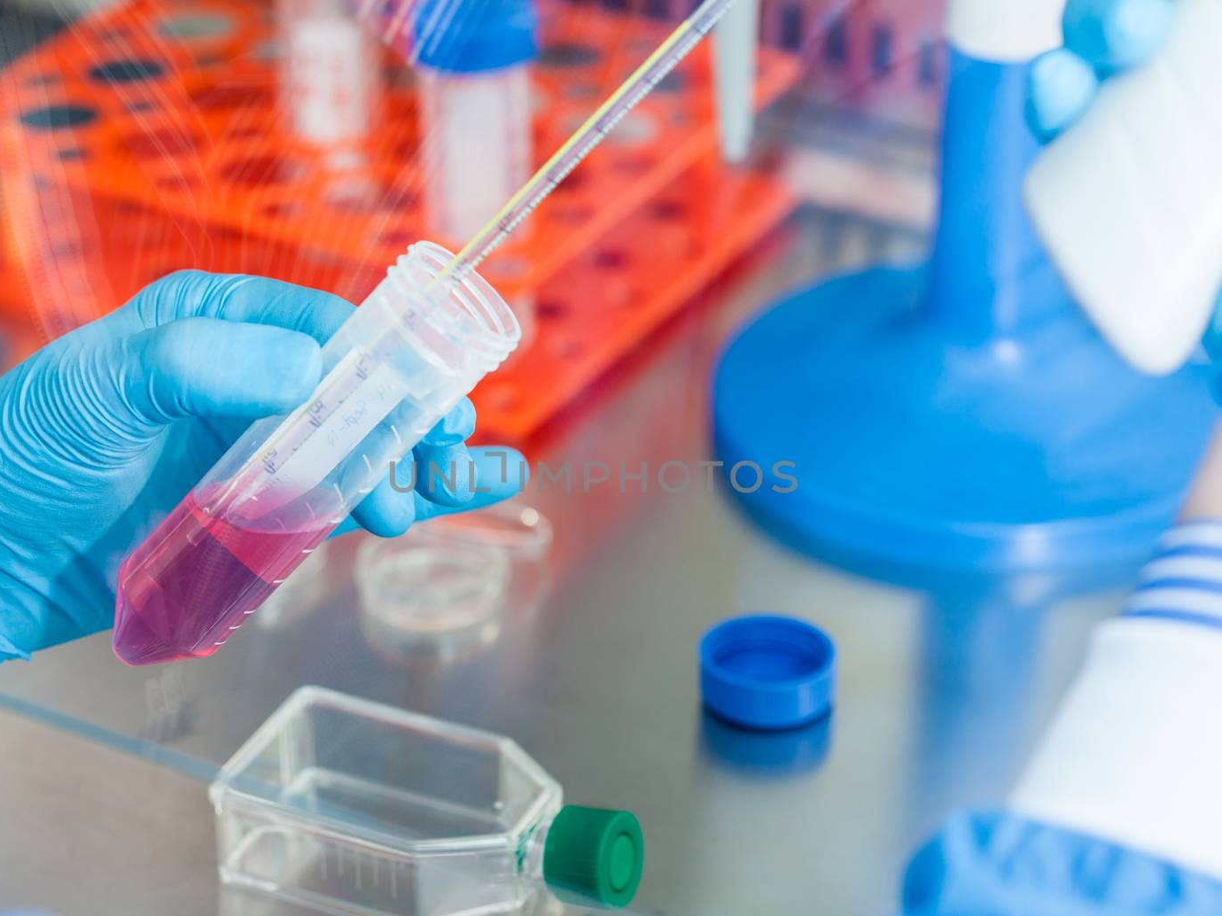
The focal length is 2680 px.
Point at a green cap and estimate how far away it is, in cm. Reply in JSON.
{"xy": [596, 853], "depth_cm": 56.8}
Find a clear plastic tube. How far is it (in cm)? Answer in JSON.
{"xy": [311, 461], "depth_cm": 55.4}
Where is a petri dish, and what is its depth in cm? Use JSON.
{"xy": [431, 593], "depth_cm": 69.5}
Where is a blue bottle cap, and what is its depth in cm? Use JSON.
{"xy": [767, 672], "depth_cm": 66.5}
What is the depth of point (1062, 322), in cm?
74.4
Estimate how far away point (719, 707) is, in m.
0.654
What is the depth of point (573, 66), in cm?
81.6
